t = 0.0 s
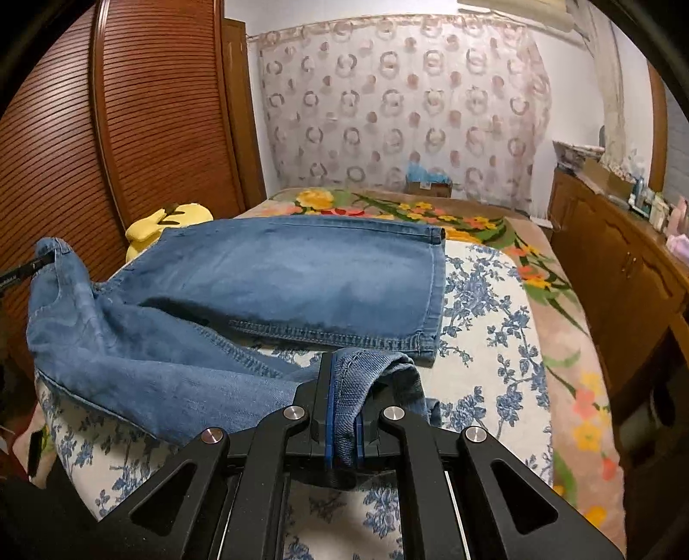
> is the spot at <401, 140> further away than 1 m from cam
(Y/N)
Y
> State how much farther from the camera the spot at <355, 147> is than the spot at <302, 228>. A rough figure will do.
~1.5 m
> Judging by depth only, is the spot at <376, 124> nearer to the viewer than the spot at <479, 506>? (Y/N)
N
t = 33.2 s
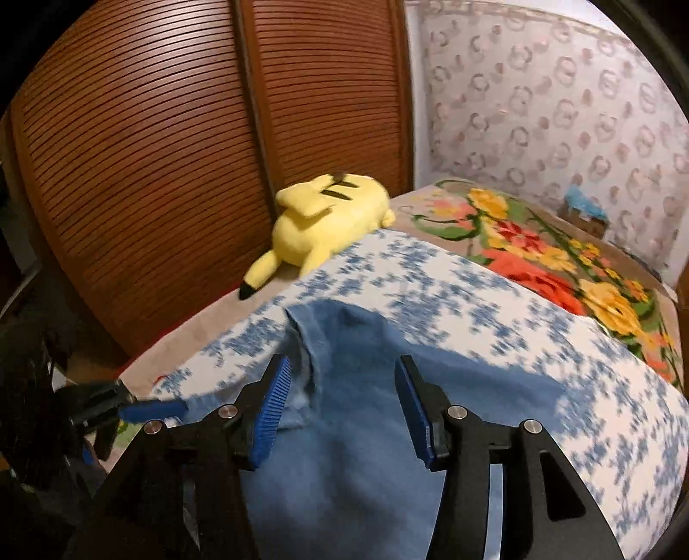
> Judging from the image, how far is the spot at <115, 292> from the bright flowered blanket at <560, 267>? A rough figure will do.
~1.4 m
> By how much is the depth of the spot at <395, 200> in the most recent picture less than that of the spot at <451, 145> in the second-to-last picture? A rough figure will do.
0.5 m
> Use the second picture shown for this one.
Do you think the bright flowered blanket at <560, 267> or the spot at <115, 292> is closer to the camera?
the spot at <115, 292>
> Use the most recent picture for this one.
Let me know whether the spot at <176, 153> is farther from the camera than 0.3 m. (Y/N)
Y
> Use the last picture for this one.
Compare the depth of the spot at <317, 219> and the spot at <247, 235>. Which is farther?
the spot at <247, 235>
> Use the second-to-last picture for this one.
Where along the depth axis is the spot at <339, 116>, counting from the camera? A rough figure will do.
~1.7 m
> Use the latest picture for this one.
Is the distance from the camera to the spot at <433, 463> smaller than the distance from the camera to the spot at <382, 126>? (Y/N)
Y
